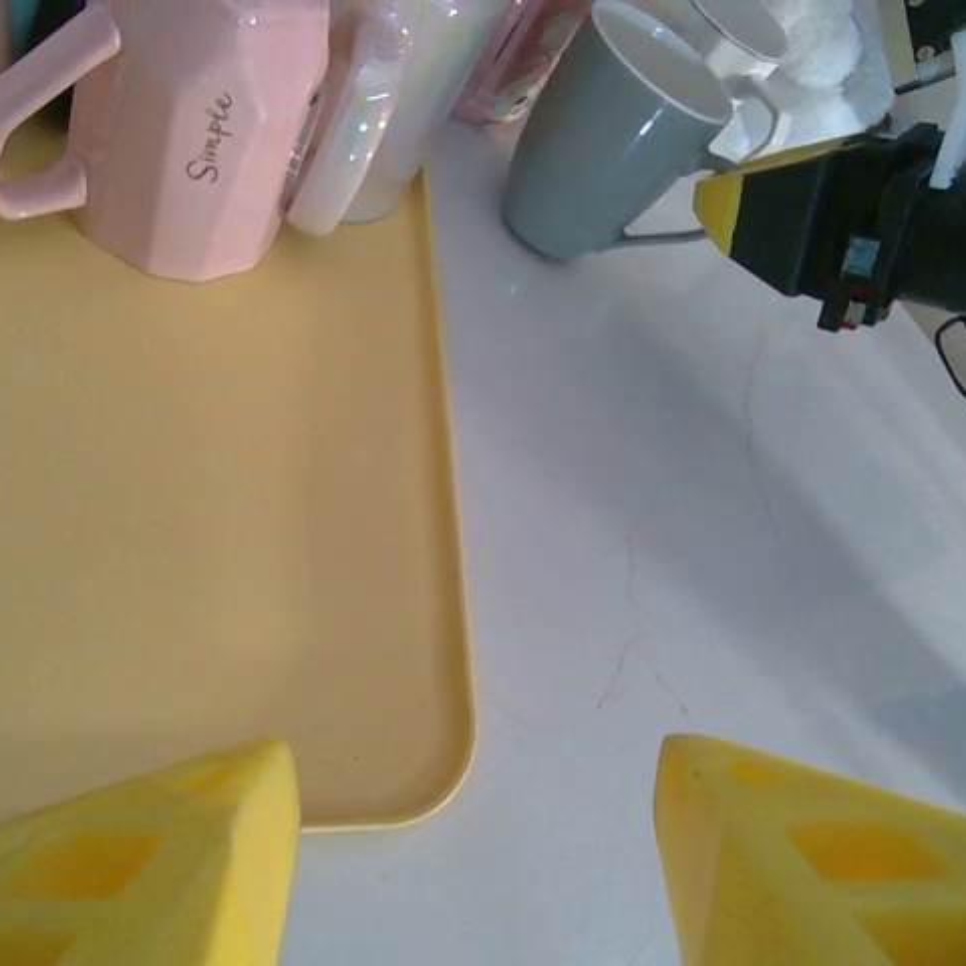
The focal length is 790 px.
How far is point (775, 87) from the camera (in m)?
0.506
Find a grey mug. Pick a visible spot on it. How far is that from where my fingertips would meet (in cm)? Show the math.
Where the fingertips would meet: pixel (477, 776), depth ≈ 9.4 cm
Grey mug: pixel (612, 131), depth ≈ 34.7 cm
Forward = object depth − fingertip depth = 34.7 − 9.4 = 25.3 cm
Right of the fingertips ≈ 6.4 cm
Down from the fingertips ≈ -18.9 cm
Total distance = √(forward² + right² + down²) = √(25.3² + 6.4² + (-18.9)²) = 32.2 cm
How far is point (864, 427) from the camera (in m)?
0.508
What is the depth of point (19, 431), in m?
0.251
